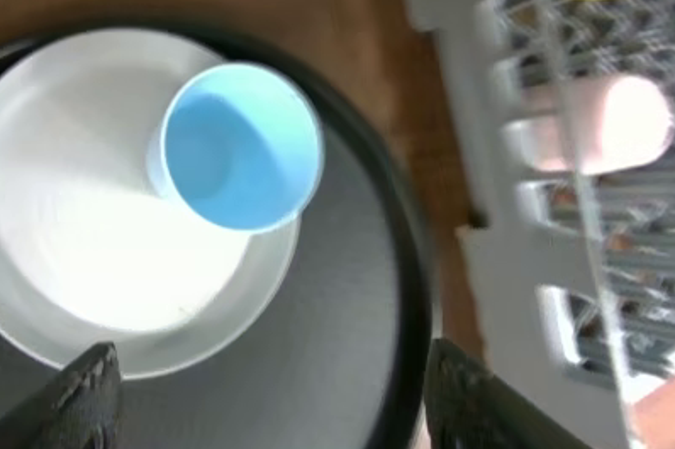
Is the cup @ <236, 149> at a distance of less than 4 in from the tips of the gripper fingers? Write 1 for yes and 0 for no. 0
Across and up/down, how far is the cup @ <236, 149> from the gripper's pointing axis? left: 0.9 in; down: 2.2 in
